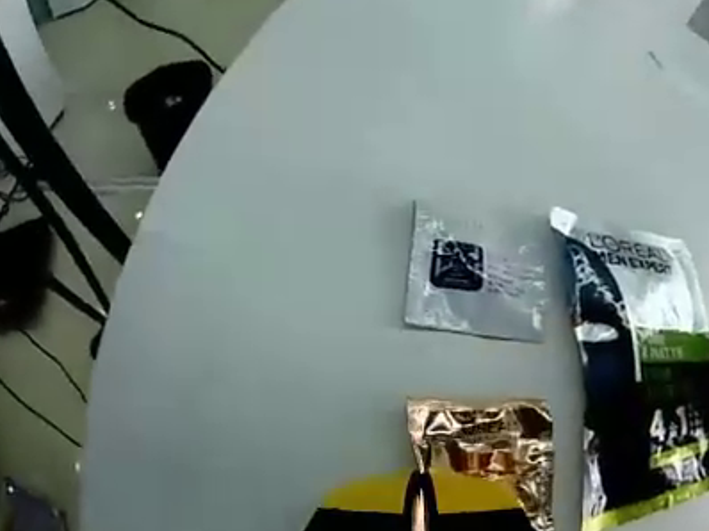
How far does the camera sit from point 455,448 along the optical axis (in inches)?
4.88

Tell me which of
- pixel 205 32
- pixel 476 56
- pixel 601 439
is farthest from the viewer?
pixel 205 32

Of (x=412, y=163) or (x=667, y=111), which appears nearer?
(x=412, y=163)

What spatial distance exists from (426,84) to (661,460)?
0.254m

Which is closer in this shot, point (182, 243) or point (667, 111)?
point (182, 243)

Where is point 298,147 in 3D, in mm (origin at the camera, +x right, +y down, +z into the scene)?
(-30, -61, 186)

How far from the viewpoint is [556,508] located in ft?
0.367

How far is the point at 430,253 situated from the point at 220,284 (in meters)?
0.091

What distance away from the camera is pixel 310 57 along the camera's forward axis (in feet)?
0.742

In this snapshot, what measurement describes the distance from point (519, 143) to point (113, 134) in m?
1.564

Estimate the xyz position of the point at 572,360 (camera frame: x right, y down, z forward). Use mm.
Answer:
(95, 41, 141)

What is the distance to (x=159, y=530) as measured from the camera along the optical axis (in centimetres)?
10.4

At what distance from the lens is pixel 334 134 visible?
0.192 m

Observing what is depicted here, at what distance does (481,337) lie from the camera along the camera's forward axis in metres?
0.146

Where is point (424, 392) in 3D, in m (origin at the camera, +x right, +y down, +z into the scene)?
(0.026, 0.048, 0.135)

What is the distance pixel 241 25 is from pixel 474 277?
6.465 ft

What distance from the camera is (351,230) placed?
16.5 cm

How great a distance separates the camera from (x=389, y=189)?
177 mm

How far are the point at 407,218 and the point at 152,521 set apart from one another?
0.559 feet

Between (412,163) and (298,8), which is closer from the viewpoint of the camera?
(412,163)

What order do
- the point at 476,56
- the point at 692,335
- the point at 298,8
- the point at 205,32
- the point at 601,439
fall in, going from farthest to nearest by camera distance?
the point at 205,32 → the point at 298,8 → the point at 476,56 → the point at 692,335 → the point at 601,439

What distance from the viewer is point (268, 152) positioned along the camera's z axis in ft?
0.604

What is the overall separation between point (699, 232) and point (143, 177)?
4.568 feet
